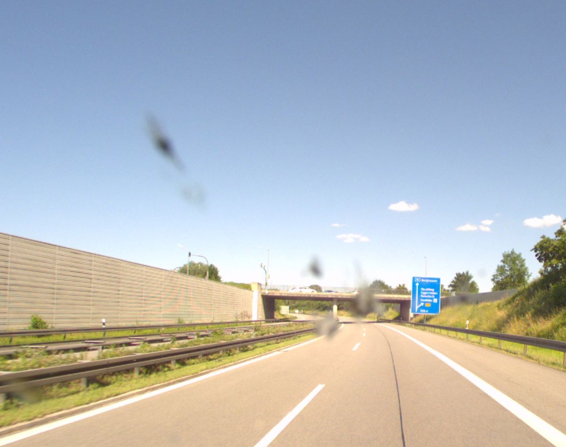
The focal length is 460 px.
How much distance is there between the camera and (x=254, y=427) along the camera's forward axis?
6.50 meters

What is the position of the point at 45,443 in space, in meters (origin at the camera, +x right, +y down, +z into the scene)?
(-3.03, 2.87, 6.42)

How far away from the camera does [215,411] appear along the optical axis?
797 cm

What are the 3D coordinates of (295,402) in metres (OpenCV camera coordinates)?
(0.23, 3.24, 8.24)

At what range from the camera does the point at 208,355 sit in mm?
17238

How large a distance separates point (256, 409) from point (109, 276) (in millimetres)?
36236

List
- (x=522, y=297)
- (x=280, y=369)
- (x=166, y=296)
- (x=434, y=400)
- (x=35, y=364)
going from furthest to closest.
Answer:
(x=166, y=296)
(x=522, y=297)
(x=280, y=369)
(x=35, y=364)
(x=434, y=400)

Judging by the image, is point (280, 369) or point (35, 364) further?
point (280, 369)

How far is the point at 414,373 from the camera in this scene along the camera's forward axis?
1131 centimetres

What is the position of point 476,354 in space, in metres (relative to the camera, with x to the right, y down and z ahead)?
(7.33, 4.80, 15.98)

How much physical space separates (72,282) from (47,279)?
2448 millimetres

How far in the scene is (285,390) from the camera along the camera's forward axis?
9.76m

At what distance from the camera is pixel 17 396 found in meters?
8.67

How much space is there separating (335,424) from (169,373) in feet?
24.4

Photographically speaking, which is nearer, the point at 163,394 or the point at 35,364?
the point at 35,364

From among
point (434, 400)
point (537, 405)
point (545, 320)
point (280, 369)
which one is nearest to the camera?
point (537, 405)

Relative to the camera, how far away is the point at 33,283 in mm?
33424

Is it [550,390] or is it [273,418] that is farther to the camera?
[550,390]

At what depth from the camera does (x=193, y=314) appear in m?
58.8

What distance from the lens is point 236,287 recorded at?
259 feet

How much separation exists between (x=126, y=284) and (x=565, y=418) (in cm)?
4229

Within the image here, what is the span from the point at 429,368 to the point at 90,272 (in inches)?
1281

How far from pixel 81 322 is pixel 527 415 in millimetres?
36876
